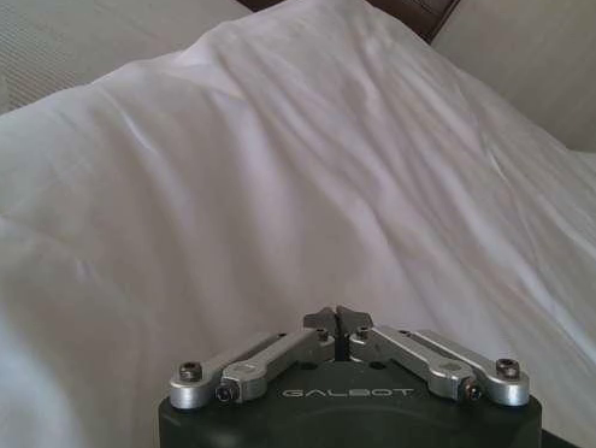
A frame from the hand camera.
(1) So how far away from us is the surface at <192, 9> in this picture? (in centimeters)
Solution: Approximately 108.2 centimetres.
(2) Would you say the surface at <562, 189> or the surface at <572, 27> is farther from the camera?
Solution: The surface at <572, 27>.
(3) How far back from the lens is the surface at <461, 295>? (in centimeters)
Solution: Approximately 30.5 centimetres.
(4) Q: distance between the surface at <461, 295> and the surface at <123, 242>? (in centimeters)
Solution: Approximately 21.6 centimetres.
(5) Give me the range from the camera to the surface at <123, 242>. (in centimeters)
Solution: Approximately 17.8 centimetres.
(6) distance from camera to the surface at <454, 15>? (in centimeters)
Solution: Approximately 311.0 centimetres.
(7) I'd like the distance from the camera to the surface at <310, 277>. (in centimeters)
Solution: Approximately 23.9 centimetres.
